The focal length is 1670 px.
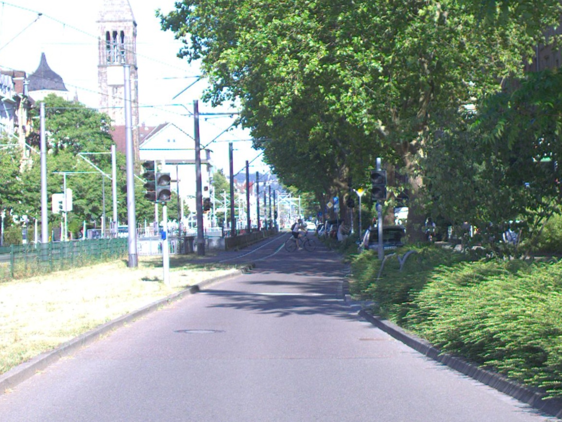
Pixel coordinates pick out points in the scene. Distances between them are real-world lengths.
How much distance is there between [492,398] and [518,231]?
9122 millimetres

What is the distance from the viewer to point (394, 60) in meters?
43.9

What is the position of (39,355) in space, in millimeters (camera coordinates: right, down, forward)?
(-2848, 1695, 19751)

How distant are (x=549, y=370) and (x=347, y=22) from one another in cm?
3063

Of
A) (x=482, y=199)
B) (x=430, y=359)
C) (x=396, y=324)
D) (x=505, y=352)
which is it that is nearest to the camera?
(x=505, y=352)

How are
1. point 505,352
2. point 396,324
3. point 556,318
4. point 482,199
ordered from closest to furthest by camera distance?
point 556,318
point 505,352
point 482,199
point 396,324

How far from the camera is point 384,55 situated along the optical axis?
43796mm

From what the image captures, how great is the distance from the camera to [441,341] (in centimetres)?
2118

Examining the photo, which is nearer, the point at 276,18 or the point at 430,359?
the point at 430,359

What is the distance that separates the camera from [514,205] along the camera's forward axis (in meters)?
24.7

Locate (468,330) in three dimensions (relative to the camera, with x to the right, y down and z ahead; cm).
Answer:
(209, 132, 1859)

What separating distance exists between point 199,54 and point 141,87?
41.6 ft

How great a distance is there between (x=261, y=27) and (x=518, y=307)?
104ft

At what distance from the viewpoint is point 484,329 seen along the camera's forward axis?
17327 millimetres

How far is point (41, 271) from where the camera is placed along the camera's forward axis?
53.5 meters

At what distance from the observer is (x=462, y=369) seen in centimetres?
1833

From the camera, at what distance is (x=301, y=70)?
4405 centimetres

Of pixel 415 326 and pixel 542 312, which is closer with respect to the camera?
pixel 542 312

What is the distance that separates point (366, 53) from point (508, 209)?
1905cm

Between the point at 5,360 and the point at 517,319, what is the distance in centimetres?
631

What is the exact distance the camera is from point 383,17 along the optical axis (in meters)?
44.7

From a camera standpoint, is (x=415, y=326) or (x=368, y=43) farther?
(x=368, y=43)

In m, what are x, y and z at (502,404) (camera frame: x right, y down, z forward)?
(1.99, 1.72, 14.96)
